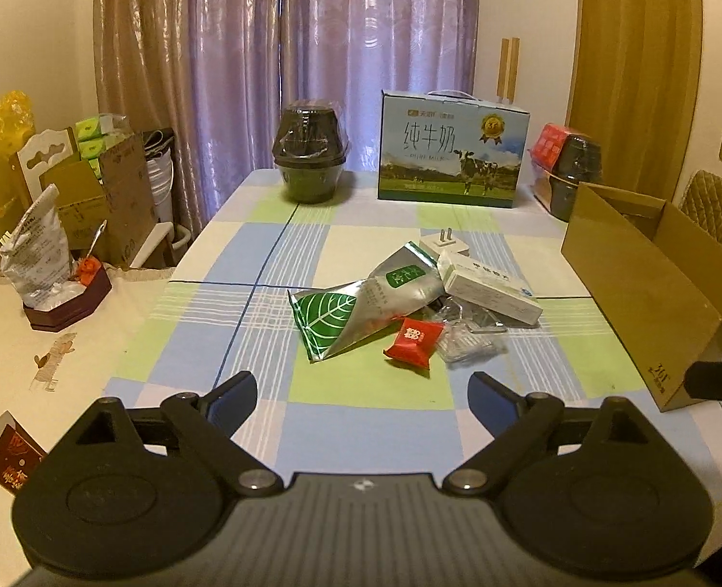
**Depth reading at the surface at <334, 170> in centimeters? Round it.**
The surface at <334, 170> is at a depth of 60 cm.

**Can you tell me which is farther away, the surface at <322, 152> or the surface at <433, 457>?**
Between the surface at <322, 152> and the surface at <433, 457>, the object deeper in the scene is the surface at <322, 152>.

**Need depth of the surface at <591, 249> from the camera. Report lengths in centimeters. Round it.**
The surface at <591, 249> lies at roughly 44 cm from the camera.

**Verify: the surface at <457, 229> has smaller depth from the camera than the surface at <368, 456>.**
No

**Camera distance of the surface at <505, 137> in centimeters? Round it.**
From the lens, the surface at <505, 137> is about 57 cm away.

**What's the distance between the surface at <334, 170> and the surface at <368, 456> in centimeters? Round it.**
Between the surface at <334, 170> and the surface at <368, 456>, the distance is 48 cm.

